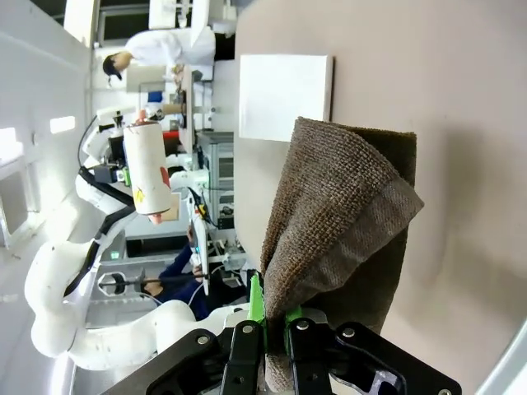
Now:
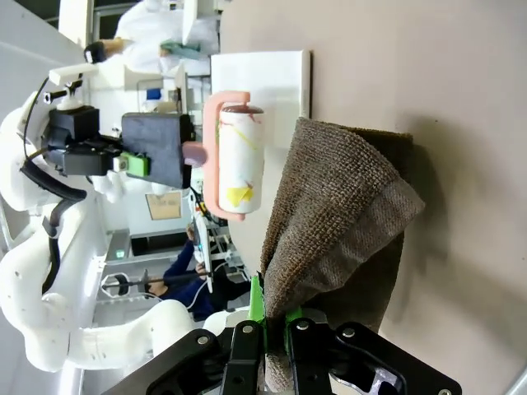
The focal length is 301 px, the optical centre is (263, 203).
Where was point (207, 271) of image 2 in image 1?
[204, 273]
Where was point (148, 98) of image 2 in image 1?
[149, 100]
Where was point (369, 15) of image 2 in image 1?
[390, 31]
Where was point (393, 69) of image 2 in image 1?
[410, 78]
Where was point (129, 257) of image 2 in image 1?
[124, 258]
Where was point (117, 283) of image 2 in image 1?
[113, 282]
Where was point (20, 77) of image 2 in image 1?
[24, 72]
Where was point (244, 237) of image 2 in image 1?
[251, 235]
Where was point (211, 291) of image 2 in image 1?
[207, 294]
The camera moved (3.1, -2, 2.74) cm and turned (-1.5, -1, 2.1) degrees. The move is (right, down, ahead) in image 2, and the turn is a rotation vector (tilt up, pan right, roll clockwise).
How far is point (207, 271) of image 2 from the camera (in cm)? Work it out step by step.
Match in image 1: (204, 273)
Lens distortion: small
Without the rotation = (204, 273) rotated by (1.5, 1, -2.1) degrees = (212, 267)
Shift in x = 212 − 207 = 5 px, too small to triangulate
Depth by eye ≈ 230.6 cm
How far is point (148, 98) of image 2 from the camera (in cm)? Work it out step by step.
Match in image 1: (149, 100)
Lens distortion: too large to triangulate
Depth by eye ≈ 483.1 cm
